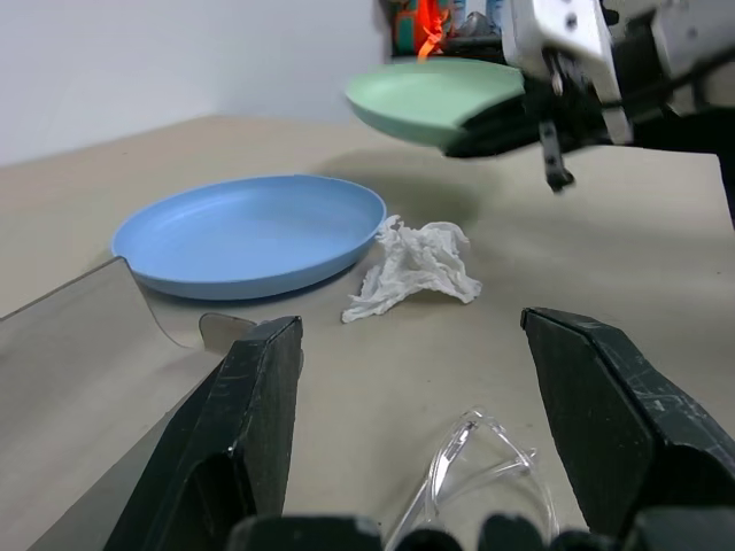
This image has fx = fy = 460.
What's the camera depth reading for the tissue located at [411, 268]? (in mm) Answer in JSON.
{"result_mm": 271}
Need the farther of the point at [613, 416] and the point at [207, 339] from the camera. Answer in JSON.
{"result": "point at [207, 339]"}
The point at [521, 243] farther than the point at [97, 272] by? (in mm) Answer in JSON.
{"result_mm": 117}
The point at [530, 297] and the point at [208, 342]: which one is nearer to the camera? Answer in JSON.
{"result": "point at [208, 342]"}
Estimate the distance from the camera to the point at [339, 373]. (in mm) Answer in JSON.
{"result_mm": 216}
